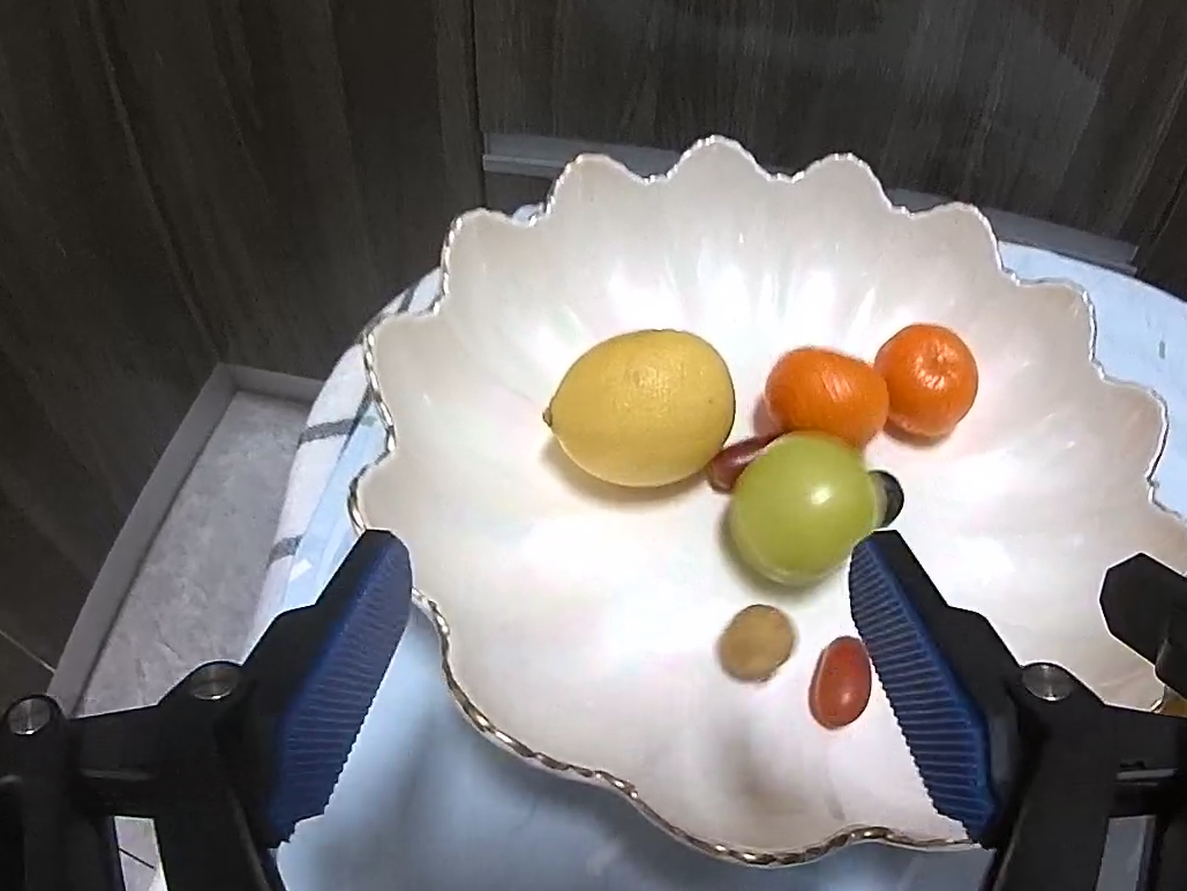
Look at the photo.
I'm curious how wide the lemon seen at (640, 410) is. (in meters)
0.060m, roughly.
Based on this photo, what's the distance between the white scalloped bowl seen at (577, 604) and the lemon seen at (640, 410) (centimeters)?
~6.6cm
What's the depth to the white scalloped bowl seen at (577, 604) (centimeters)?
That's 21.8cm.
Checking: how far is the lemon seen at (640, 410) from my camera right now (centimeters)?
The depth is 22.0cm.
